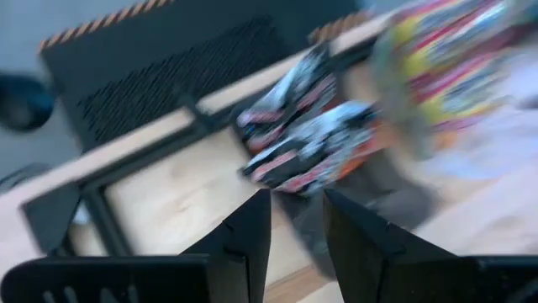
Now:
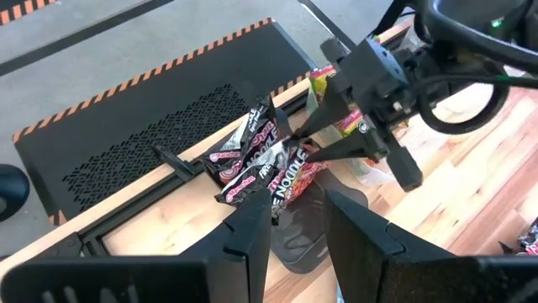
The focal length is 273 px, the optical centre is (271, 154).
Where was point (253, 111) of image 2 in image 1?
[305, 61]
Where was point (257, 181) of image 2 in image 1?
[297, 160]
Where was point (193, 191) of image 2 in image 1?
[213, 149]
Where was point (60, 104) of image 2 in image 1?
[83, 16]
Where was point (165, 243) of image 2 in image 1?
[175, 206]
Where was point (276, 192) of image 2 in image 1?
[319, 174]
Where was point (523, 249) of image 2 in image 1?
out of view
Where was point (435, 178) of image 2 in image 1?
[515, 175]
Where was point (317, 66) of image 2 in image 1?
[372, 6]
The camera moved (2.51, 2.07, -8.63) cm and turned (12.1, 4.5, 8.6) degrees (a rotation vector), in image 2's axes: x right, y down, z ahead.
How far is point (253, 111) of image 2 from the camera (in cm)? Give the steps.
Match in image 1: (305, 61)
Lens distortion: small
Corrected for the turn = (305, 61) rotated by (-12.1, -4.5, -8.6) degrees = (273, 120)
Parallax in x = 273 − 253 = 20 px
Pixels from centre = 273 − 271 = 2 px
Depth = (focal length × move right − pixels from centre × move ahead) ÷ parallax = (273 × 2.51 − 2 × (-8.63)) ÷ 20 = (685.23 − (-17.26)) ÷ 20 = 702.49 ÷ 20 = 35.1 cm
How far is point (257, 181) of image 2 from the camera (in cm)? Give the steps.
Match in image 1: (297, 160)
Lens distortion: small
Corrected for the turn = (297, 160) rotated by (-12.1, -4.5, -8.6) degrees = (281, 216)
Parallax in y = 216 − 181 = 35 px
Pixels from centre = 216 − 154 = 62 px
Depth = (focal length × move down − pixels from centre × move ahead) ÷ parallax = (273 × 2.07 − 62 × (-8.63)) ÷ 35 = (565.11 − (-535.06)) ÷ 35 = 1100.17 ÷ 35 = 31.4 cm
